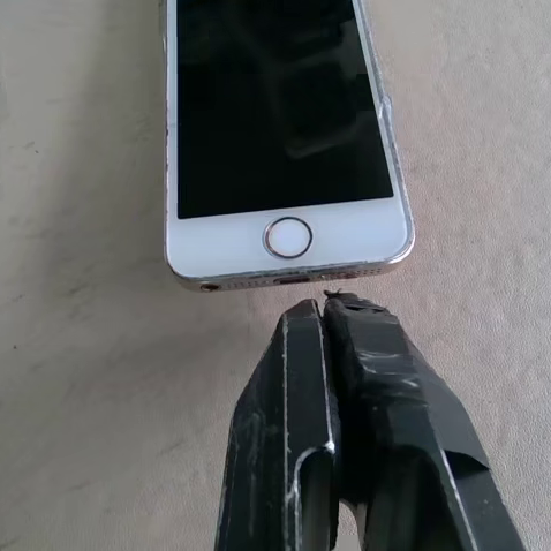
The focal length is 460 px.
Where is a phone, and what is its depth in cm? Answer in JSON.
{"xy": [285, 183], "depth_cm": 11.0}
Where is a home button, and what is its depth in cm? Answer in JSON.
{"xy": [287, 236], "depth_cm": 10.6}
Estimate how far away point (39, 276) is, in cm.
12.7
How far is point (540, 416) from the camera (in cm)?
11.2
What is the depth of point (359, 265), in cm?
10.5
